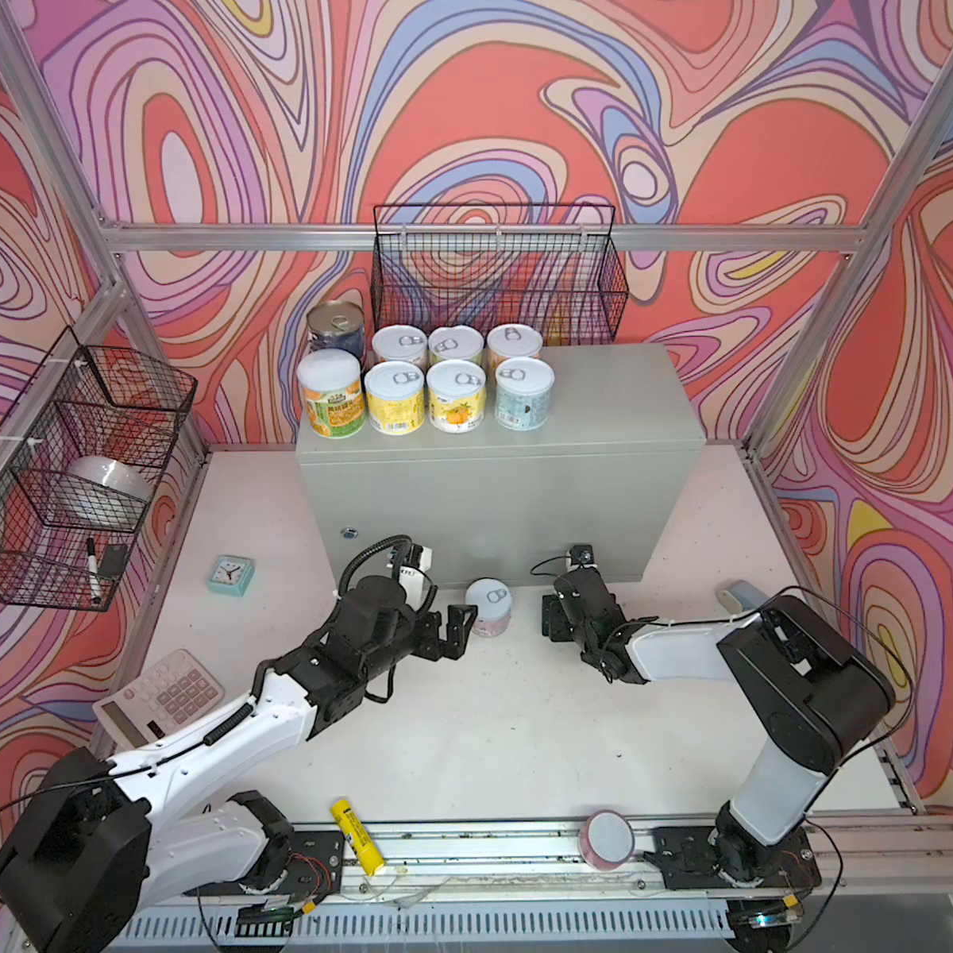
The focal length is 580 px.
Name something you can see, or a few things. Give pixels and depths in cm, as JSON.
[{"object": "green yellow peach can", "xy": [335, 418], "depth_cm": 72.8}, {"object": "yellow glue tube", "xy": [352, 826], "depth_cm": 75.8}, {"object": "pink tape roll", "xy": [607, 840], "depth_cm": 72.6}]
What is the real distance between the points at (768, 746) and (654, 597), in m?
0.469
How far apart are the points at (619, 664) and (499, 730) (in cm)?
24.6
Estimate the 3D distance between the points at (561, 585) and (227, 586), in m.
0.568
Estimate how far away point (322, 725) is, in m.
0.600
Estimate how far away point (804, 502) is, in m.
1.117
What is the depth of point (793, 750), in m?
0.504
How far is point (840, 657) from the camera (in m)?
0.508
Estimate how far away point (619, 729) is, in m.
0.857
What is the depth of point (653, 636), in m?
0.670
